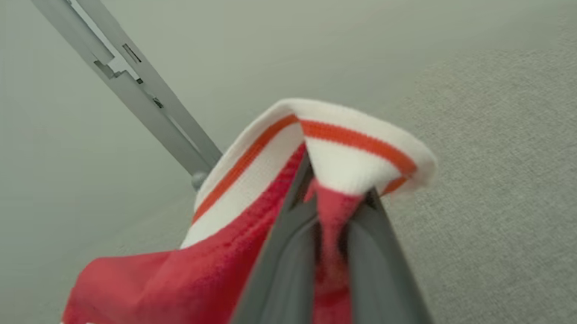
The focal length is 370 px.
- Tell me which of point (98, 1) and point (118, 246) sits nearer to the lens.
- Of point (98, 1) and point (118, 246), nearest the camera position is point (118, 246).
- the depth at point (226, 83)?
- In this image, the depth of point (226, 83) is roughly 0.642 m.
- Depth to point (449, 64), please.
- The range from the camera to point (449, 64) is 0.355 m.
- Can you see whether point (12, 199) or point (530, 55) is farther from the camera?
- Of point (12, 199) and point (530, 55), the more remote from the camera is point (12, 199).
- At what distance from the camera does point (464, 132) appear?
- The camera sees point (464, 132) at a depth of 0.264 m.
